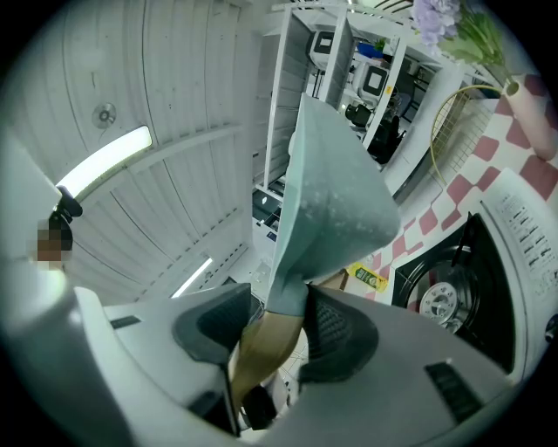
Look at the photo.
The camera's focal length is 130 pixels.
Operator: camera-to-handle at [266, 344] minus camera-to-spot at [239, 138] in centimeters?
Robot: -194cm
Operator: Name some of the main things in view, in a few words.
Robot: Spatula, stove, flowers, vase, checked surface, ceiling lights
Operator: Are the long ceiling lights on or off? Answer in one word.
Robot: On
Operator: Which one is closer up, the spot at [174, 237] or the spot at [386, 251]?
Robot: the spot at [386, 251]
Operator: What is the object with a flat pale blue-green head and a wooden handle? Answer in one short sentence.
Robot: It is a spatula.
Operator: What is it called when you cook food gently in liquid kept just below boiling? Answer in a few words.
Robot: Simmering
